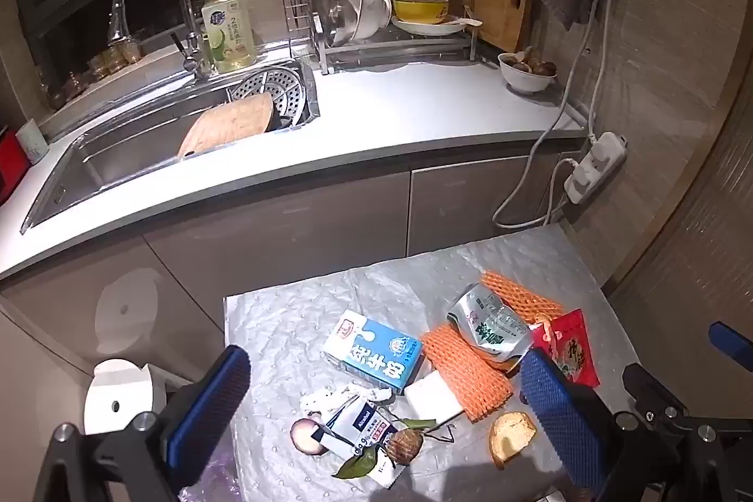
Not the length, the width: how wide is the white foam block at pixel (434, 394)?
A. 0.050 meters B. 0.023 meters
A
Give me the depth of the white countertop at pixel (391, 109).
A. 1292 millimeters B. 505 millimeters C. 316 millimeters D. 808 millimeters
B
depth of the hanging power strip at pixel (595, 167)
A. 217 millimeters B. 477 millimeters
B
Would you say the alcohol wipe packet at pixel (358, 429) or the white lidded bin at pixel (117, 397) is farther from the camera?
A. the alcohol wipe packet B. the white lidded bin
B
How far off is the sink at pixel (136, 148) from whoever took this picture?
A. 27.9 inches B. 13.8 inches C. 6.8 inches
A
